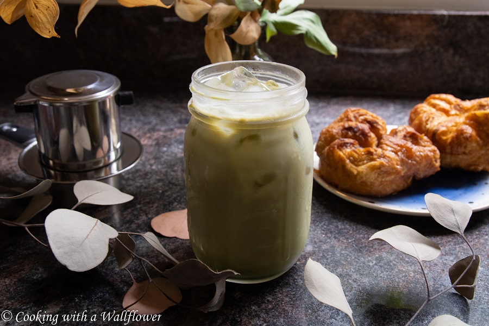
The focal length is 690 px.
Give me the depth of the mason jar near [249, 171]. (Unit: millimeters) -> approx. 399 mm
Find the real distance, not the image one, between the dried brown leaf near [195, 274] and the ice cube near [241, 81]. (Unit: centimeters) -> approx. 11.7 cm
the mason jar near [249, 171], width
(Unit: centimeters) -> approx. 7.4 cm
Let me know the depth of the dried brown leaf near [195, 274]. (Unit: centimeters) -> approx. 40.6 cm
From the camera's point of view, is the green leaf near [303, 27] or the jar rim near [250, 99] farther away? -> the green leaf
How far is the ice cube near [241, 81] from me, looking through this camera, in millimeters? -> approx. 415 mm
